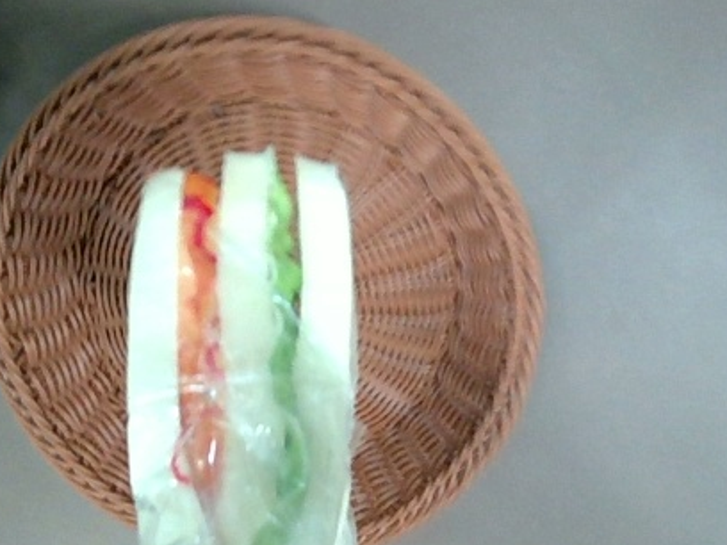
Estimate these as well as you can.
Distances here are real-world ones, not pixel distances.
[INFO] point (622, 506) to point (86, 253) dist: 35.3 centimetres
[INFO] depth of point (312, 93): 35.6 centimetres
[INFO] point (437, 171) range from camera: 36.4 centimetres
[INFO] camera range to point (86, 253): 37.8 centimetres
